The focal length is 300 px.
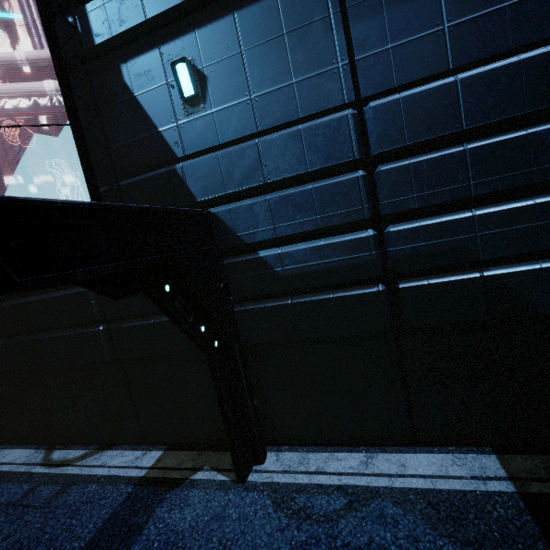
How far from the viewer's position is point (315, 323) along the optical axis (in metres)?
5.26

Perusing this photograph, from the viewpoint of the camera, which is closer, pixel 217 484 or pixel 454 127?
pixel 454 127

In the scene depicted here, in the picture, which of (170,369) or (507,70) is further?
(170,369)

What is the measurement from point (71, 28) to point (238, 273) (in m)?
5.54

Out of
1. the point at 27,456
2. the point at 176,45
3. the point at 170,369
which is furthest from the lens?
the point at 27,456

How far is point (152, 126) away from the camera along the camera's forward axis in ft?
18.5

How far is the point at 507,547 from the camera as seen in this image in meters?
3.60

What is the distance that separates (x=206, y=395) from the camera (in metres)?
6.41

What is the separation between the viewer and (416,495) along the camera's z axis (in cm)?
448

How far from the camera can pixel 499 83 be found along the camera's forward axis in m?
3.98

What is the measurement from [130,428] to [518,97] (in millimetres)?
9635

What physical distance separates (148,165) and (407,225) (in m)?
4.91

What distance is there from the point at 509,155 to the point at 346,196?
7.39 ft

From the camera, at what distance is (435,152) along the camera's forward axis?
14.3 feet

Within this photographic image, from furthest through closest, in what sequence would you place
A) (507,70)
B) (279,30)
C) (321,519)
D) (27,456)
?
(27,456) > (279,30) > (321,519) > (507,70)

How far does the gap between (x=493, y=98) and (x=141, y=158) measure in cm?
590

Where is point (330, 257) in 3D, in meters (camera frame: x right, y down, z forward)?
(0.94, -0.30, 4.98)

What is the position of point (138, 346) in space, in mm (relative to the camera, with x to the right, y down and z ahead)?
(-2949, 1534, 6397)

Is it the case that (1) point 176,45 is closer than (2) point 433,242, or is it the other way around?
(2) point 433,242

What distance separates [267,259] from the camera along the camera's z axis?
5283 millimetres

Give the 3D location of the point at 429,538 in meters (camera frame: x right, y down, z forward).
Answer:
(2.01, 3.43, 3.88)

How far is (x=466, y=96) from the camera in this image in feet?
13.5

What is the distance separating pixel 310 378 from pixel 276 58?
5.66 meters
